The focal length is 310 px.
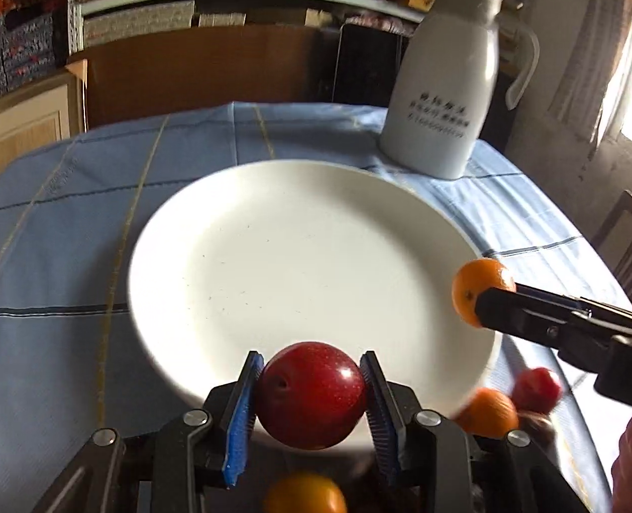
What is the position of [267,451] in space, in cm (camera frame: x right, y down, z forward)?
(-2.6, 10.2, 13.8)

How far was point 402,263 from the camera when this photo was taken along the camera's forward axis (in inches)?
9.90

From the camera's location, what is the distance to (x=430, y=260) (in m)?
0.253

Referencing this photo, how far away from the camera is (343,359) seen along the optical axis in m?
0.097

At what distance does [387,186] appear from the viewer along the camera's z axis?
29.0 centimetres

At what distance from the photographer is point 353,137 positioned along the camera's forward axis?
45.1 centimetres

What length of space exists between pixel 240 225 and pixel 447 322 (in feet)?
0.586

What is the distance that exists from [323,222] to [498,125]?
141.9 cm

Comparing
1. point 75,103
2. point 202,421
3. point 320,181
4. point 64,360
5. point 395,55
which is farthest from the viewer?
point 395,55

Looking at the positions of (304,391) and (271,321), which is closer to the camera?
(304,391)

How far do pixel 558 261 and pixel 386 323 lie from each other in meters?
0.296

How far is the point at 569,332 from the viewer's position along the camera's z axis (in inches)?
3.45

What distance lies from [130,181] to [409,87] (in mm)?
363

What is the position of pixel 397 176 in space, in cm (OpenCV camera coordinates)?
(10.5, -10.5, 38.4)

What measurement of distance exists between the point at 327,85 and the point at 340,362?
1.153 metres

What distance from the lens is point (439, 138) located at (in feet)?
1.209

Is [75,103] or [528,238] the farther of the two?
[75,103]

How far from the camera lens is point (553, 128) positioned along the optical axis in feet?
3.485

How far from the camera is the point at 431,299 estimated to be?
226 mm

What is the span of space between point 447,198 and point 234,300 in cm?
29.6

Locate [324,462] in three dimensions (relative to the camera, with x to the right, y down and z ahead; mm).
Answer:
(5, 108, 138)

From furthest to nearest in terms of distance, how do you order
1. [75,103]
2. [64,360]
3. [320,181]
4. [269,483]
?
1. [75,103]
2. [320,181]
3. [64,360]
4. [269,483]

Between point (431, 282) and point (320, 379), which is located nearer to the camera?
point (320, 379)
